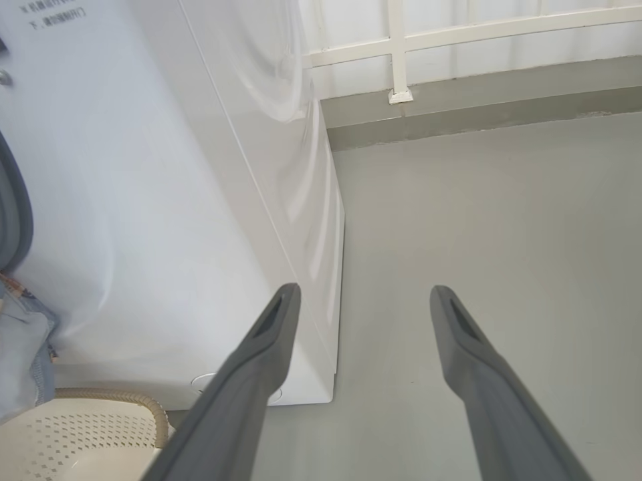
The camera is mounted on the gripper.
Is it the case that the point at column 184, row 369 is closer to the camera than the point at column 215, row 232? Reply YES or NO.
NO.
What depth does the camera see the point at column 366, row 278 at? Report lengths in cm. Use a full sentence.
From the viewpoint of this photo, the point at column 366, row 278 is 59.5 centimetres away.
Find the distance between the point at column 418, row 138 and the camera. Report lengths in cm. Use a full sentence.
Looking through the camera, the point at column 418, row 138 is about 92.0 centimetres away.
